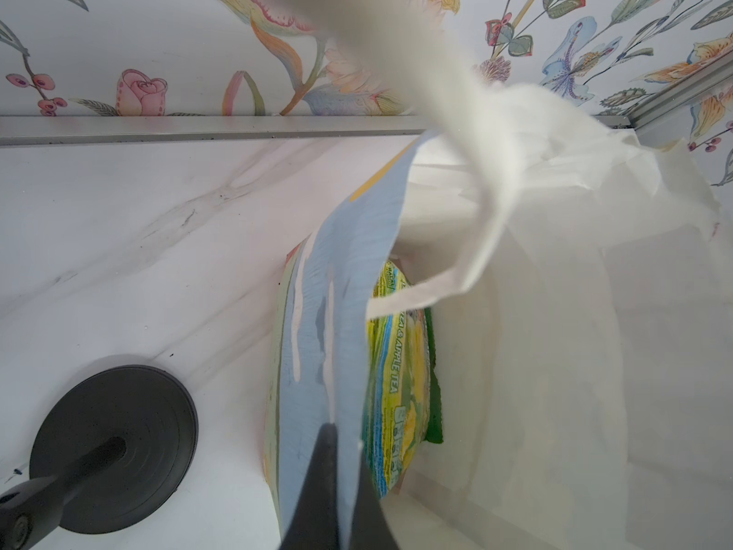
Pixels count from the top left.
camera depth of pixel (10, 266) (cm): 23
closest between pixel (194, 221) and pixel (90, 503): pixel (90, 503)
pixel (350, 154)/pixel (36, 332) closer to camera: pixel (36, 332)
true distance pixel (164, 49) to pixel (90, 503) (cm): 36
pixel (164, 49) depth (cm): 27
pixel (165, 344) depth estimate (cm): 27
